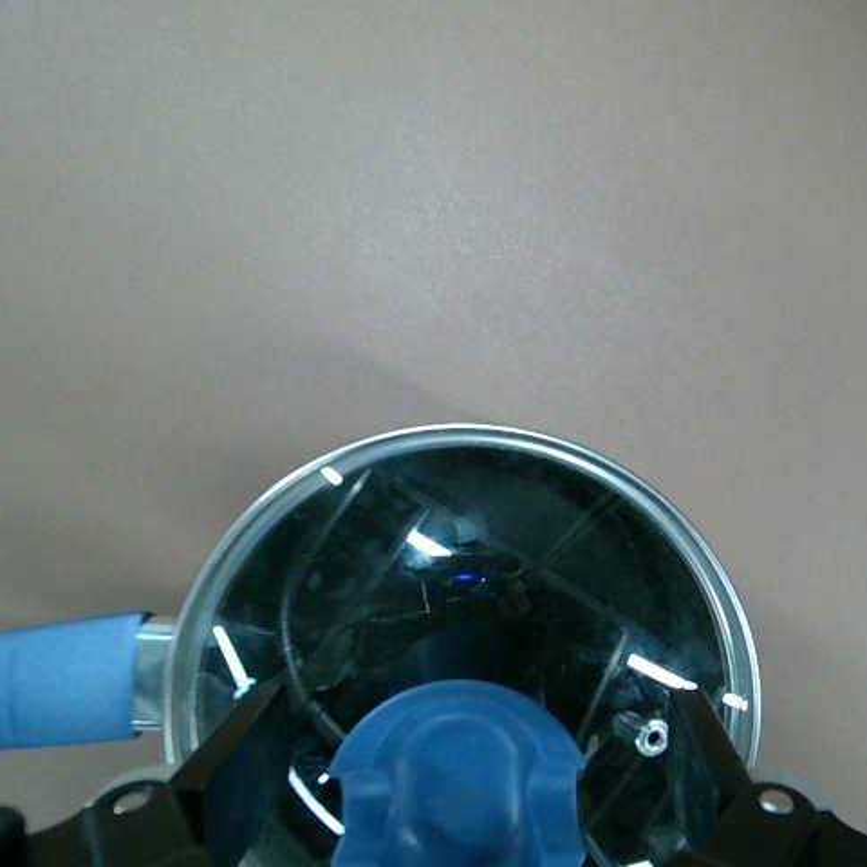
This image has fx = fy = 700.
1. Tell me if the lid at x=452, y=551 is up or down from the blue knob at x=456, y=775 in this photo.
up
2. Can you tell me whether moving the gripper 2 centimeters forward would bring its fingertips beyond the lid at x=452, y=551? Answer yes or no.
no
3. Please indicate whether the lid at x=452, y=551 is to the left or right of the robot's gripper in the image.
left
